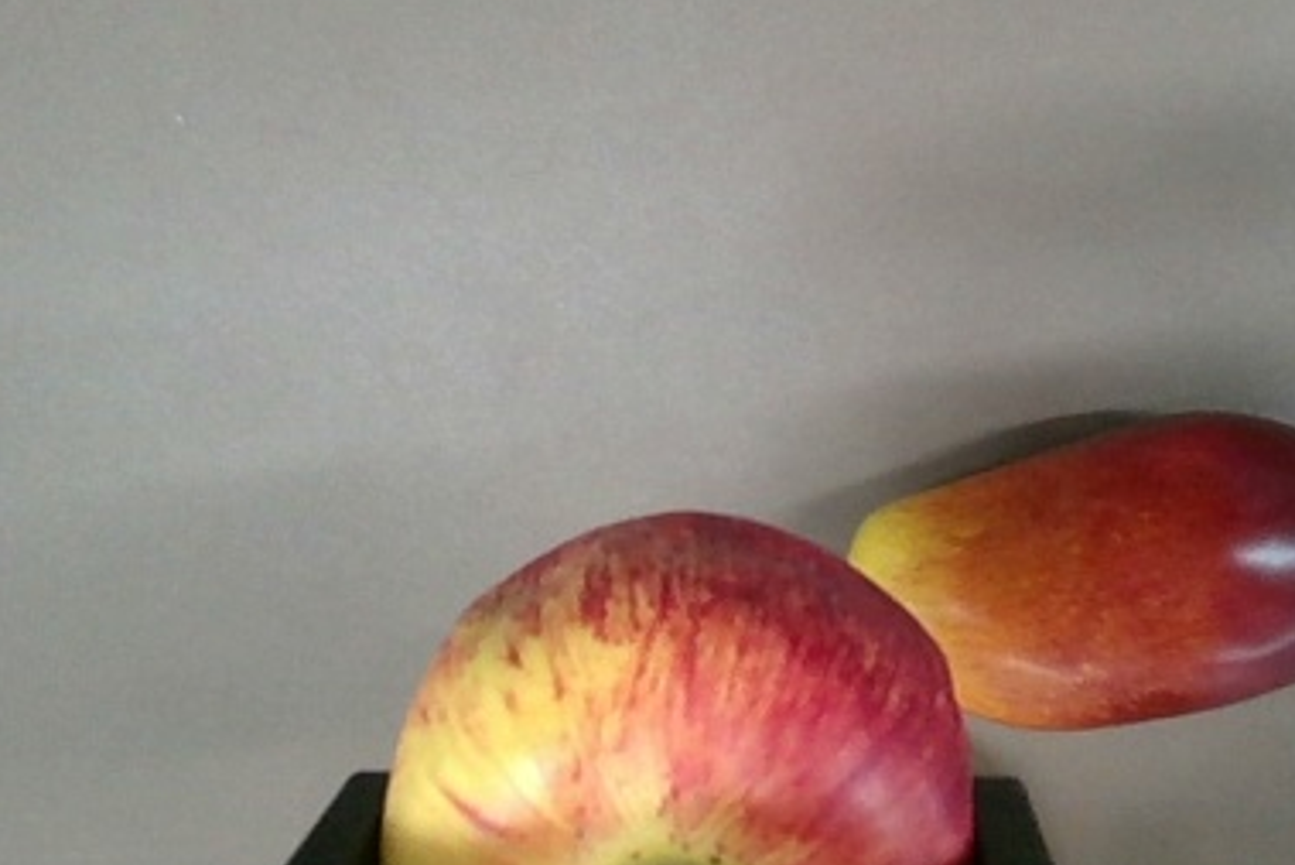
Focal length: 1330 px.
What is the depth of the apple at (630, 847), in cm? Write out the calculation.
True size ≈ 6.0 cm
Edges: (384, 847), (968, 847)
Size in pixels = 968 − 384 = 584 px
Depth = focal length × true size ÷ size in pixels = 1330 × 6.0 ÷ 584 = 13.7 cm
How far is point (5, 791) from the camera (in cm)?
36.7
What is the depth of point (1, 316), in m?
0.352
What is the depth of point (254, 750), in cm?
35.9
